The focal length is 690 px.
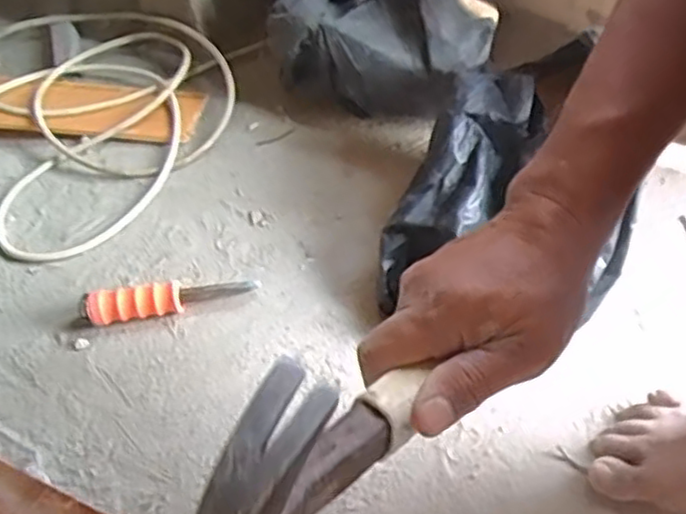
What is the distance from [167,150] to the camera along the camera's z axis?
83.3 cm

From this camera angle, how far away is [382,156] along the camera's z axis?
0.818 m

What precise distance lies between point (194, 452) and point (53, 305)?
23.1 centimetres

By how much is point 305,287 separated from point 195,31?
1.320ft

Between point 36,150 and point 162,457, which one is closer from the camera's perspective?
point 162,457

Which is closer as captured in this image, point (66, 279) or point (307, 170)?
point (66, 279)

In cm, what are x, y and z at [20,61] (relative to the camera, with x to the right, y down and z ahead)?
(-47.0, -28.5, 100.2)

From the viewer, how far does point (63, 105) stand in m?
0.849

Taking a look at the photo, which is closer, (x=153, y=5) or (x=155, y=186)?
(x=155, y=186)

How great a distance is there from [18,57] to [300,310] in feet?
2.087

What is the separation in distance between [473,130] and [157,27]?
500 mm

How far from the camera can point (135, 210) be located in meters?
0.769

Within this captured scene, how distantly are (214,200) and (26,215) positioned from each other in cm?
21.1

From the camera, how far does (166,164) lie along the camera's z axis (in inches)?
31.73

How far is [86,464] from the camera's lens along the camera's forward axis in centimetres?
58.6

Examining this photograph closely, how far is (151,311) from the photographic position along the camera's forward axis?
0.676 metres

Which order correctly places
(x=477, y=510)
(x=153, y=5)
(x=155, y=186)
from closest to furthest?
(x=477, y=510) < (x=155, y=186) < (x=153, y=5)

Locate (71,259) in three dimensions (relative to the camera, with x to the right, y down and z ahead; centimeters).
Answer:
(-28.8, 0.3, 72.9)

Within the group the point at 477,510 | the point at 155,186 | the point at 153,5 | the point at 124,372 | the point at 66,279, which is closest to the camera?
the point at 477,510

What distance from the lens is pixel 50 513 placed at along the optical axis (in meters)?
0.457

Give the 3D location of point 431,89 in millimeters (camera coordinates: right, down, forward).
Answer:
(96, -182, 748)

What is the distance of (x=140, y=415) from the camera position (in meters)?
0.613

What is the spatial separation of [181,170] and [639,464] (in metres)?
0.565
